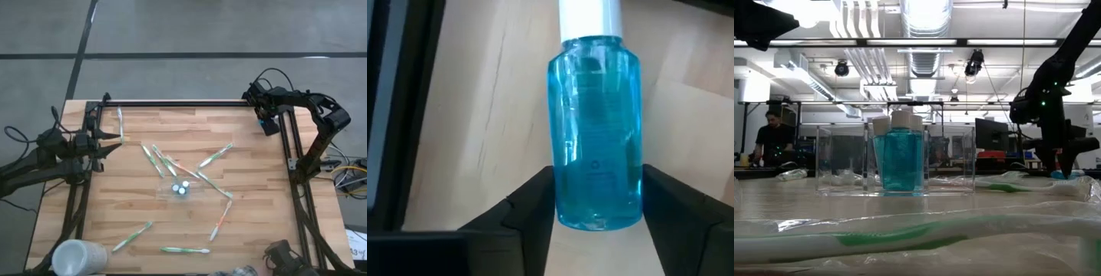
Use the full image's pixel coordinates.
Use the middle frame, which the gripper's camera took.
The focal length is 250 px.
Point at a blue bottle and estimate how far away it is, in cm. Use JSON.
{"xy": [597, 126], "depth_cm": 8.8}
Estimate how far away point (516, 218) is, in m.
0.063
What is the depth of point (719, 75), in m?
0.100
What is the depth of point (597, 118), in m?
0.087
